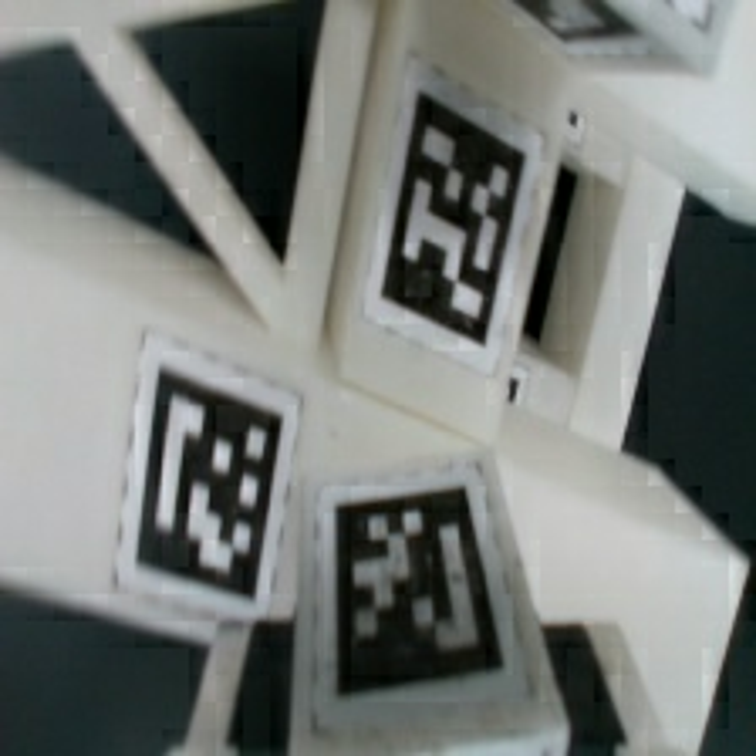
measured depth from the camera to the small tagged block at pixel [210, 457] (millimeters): 85
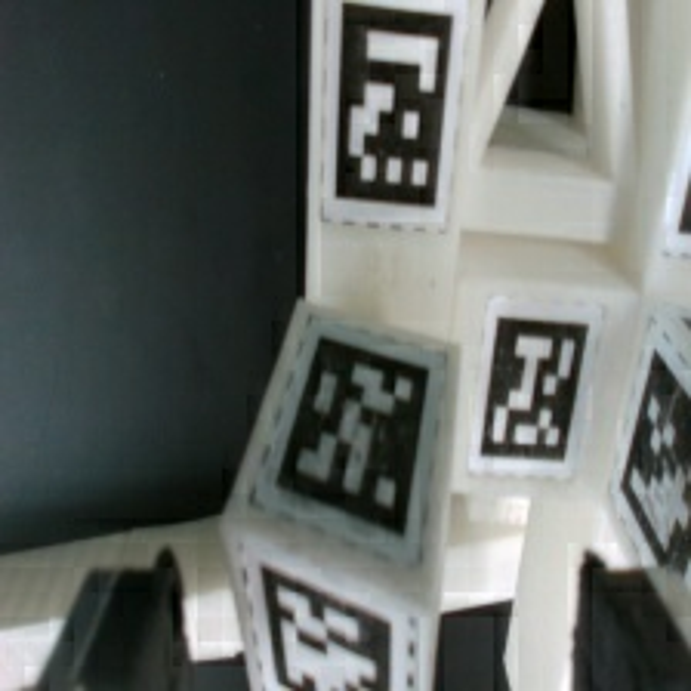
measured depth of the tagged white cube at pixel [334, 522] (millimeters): 72
